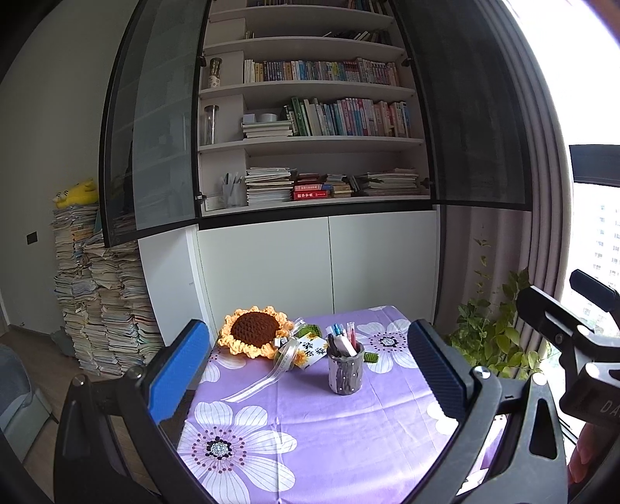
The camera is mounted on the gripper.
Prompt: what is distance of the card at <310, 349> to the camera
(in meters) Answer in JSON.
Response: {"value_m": 0.538}

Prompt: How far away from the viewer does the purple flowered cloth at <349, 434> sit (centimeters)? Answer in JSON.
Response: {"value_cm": 31.2}

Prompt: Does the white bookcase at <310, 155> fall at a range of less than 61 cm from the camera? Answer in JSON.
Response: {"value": false}

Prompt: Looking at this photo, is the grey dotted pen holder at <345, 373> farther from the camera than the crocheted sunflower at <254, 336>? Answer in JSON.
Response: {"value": false}

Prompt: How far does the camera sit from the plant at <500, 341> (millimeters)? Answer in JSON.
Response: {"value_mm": 579}

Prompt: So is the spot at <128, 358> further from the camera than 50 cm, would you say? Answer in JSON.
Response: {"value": true}

